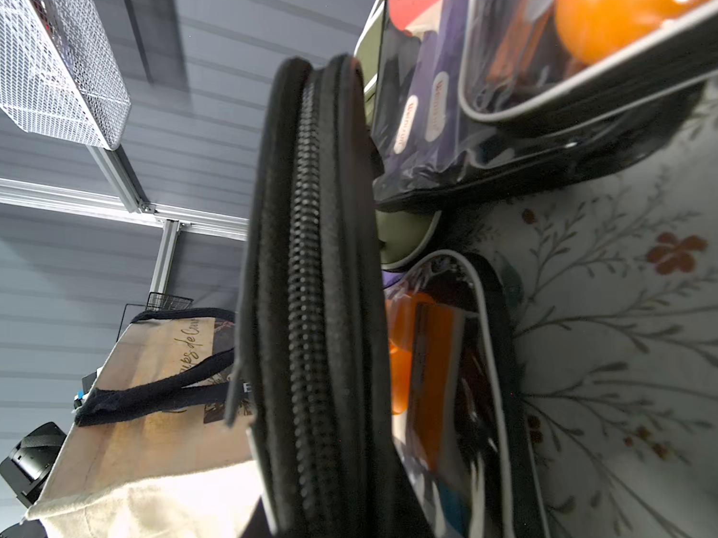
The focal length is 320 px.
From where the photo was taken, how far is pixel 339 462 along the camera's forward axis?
0.056 m

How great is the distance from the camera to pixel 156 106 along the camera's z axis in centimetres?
54.9

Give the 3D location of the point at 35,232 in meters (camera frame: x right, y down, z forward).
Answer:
(-0.794, -0.083, 0.749)

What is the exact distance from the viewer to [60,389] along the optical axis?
0.694m

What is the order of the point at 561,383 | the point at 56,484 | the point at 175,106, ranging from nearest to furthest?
1. the point at 561,383
2. the point at 56,484
3. the point at 175,106

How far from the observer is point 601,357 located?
126 mm

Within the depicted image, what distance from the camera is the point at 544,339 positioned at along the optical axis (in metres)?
0.150

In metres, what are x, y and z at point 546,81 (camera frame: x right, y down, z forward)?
(0.060, -0.056, 0.106)

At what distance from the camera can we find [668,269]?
0.109m

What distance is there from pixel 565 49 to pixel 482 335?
9.6 centimetres

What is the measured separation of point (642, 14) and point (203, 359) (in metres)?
0.384

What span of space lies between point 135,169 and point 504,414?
33.92 inches

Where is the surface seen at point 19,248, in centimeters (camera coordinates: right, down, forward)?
(-81.3, -4.6, 72.9)

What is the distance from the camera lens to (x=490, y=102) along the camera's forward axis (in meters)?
0.128

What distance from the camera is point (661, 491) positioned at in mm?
104

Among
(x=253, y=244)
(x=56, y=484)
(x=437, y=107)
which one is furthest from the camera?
(x=56, y=484)

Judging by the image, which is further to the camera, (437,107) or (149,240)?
(149,240)

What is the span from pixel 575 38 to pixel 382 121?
14.8cm

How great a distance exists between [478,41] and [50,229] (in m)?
1.030

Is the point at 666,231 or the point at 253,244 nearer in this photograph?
the point at 253,244

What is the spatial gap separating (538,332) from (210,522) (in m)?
0.285

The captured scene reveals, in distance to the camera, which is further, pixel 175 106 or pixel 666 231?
pixel 175 106

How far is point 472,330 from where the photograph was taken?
0.468ft
